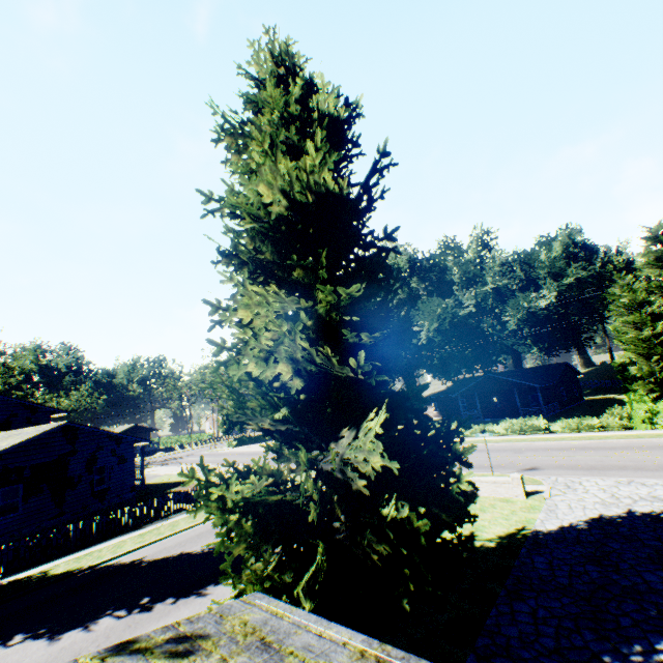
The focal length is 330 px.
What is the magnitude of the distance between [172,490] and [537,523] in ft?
89.9

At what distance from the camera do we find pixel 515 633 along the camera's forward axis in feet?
23.7

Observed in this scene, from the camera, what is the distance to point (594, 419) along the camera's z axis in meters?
26.3

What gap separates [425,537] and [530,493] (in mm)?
11270

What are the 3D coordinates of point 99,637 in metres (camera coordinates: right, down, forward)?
(-6.52, 8.62, 9.34)

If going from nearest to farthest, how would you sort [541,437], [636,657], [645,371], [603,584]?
[636,657], [603,584], [541,437], [645,371]

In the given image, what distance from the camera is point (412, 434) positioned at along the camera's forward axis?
850 centimetres

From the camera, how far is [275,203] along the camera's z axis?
776 centimetres

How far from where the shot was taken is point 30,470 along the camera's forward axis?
63.4 feet

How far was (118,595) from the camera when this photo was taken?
11.6 m

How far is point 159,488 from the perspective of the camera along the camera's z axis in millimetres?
30203

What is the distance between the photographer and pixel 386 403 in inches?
319

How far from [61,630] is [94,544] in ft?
27.7

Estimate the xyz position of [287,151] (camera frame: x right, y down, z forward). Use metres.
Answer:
(-1.23, -5.02, 9.25)

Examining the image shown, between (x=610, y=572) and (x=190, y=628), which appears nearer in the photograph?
(x=190, y=628)

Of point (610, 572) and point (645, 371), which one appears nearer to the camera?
point (610, 572)

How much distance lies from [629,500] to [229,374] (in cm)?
7371

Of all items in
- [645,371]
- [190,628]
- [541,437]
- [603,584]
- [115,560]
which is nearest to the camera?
[190,628]

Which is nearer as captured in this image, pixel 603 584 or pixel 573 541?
pixel 603 584

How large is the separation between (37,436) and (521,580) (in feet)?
81.5

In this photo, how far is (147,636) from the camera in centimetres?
298

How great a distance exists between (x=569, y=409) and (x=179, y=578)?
45304 mm

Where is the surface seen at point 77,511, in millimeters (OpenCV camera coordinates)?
(-16171, 11428, 21078)
